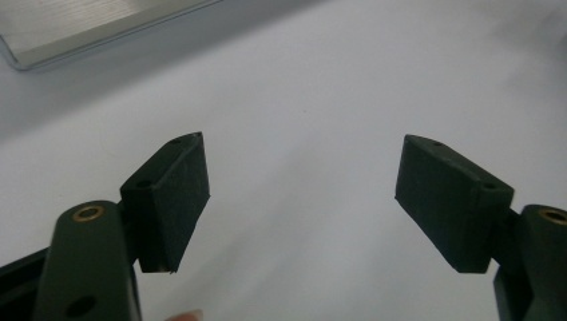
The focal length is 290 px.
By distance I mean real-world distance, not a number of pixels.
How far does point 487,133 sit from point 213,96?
0.680 ft

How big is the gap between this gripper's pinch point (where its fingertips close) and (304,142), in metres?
0.083

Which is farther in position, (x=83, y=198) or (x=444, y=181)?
(x=83, y=198)

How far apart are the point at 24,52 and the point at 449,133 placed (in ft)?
0.947

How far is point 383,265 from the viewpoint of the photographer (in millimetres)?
157

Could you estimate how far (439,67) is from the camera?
25.3 cm

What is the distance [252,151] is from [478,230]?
0.129 metres

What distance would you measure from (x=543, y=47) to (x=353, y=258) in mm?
319

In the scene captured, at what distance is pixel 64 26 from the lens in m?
0.189

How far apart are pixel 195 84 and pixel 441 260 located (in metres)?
0.189

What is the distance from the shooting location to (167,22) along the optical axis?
0.228 m

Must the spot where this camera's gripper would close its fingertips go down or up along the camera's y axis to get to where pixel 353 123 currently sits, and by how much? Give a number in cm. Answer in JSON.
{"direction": "up", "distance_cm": 2.1}

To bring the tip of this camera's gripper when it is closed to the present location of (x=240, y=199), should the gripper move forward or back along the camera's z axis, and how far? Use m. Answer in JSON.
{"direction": "forward", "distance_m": 0.056}

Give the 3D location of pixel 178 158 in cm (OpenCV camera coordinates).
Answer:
(-3.1, -0.1, 8.5)

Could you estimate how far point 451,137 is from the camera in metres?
0.214

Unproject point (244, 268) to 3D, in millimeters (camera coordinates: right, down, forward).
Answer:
(-20, 54, 146)

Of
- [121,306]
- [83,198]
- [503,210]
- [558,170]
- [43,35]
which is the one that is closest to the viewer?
[121,306]

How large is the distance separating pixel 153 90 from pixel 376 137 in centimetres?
15.5

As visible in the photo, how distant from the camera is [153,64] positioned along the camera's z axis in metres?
0.203

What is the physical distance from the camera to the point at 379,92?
0.225 m

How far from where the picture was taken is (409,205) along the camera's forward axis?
0.333 ft

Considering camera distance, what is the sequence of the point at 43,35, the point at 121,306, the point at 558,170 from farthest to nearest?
the point at 558,170, the point at 43,35, the point at 121,306

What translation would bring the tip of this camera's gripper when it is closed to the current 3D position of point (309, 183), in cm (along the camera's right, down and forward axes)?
(1.1, 1.9, 6.8)

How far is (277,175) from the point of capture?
6.89 inches

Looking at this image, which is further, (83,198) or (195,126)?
(195,126)

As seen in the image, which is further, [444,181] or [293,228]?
[293,228]

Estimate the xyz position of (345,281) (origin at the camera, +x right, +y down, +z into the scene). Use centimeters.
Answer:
(3.2, 6.3, 15.0)
